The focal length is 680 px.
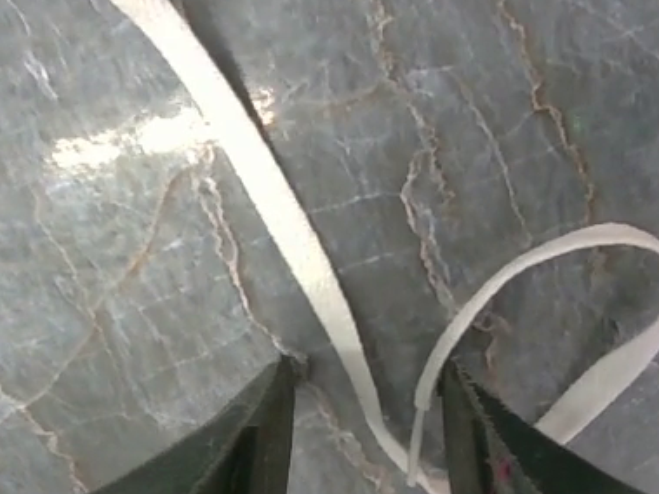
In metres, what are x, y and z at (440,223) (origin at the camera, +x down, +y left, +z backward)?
(-0.005, -0.022, -0.135)

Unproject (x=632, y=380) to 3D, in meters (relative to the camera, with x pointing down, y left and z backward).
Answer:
(0.029, -0.067, -0.144)

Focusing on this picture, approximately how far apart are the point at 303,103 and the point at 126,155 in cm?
3.7

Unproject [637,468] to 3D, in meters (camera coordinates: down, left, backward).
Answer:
(0.053, -0.073, -0.153)

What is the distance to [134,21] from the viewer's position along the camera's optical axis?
126 mm

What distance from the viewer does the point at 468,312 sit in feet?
0.465

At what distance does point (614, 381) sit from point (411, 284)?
0.051 metres

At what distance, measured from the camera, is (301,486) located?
165 mm

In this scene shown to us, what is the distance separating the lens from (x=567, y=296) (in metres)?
0.138

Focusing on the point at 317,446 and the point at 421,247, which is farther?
the point at 317,446

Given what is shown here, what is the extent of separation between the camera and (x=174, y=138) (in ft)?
0.440

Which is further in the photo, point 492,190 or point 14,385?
point 14,385

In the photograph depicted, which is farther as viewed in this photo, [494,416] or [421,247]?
[421,247]

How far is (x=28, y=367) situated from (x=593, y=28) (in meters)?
0.139

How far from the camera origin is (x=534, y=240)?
0.134 meters

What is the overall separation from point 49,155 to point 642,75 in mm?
113

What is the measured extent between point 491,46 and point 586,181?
32mm

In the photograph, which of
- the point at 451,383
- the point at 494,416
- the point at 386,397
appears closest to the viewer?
the point at 494,416

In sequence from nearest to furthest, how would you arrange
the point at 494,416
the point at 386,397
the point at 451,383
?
the point at 494,416, the point at 451,383, the point at 386,397

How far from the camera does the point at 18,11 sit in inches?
5.04

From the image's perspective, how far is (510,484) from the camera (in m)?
0.080

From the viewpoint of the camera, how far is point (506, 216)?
13.3 cm
